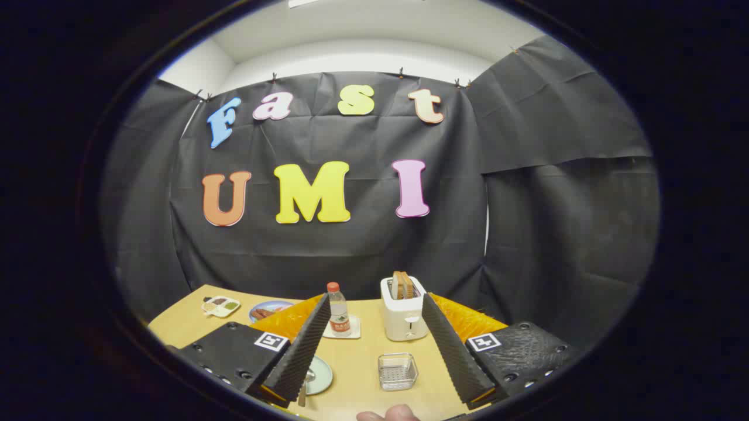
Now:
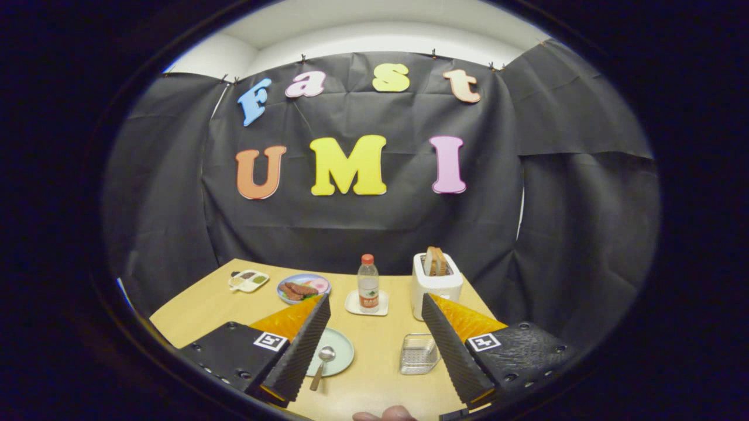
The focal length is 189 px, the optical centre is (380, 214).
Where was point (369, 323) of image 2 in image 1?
[343, 346]
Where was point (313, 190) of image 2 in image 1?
[278, 218]
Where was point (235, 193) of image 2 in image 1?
[202, 219]
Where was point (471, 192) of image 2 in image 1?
[435, 214]
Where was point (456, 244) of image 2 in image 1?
[422, 266]
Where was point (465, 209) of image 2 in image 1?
[430, 231]
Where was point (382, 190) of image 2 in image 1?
[347, 217]
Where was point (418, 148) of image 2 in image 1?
[381, 173]
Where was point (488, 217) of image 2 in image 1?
[453, 237]
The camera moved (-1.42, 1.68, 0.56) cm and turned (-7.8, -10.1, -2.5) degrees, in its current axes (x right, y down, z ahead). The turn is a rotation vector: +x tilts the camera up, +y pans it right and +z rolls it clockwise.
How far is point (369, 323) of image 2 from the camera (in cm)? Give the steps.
Same point in image 1: (343, 346)
Lens distortion: too large to triangulate
Depth by eye ≈ 44.5 cm
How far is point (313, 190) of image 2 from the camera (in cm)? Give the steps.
Same point in image 1: (278, 218)
Lens distortion: too large to triangulate
Depth by eye ≈ 84.1 cm
